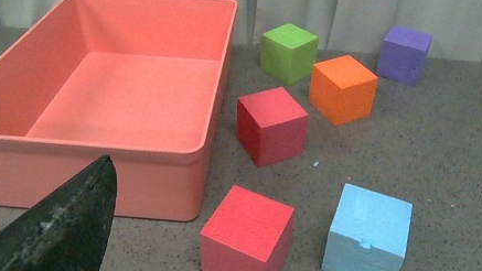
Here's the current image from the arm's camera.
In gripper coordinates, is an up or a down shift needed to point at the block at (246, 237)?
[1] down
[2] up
1

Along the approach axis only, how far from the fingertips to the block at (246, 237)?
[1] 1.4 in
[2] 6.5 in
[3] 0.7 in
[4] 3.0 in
2

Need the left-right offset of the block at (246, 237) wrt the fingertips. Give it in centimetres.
left 1.8 cm

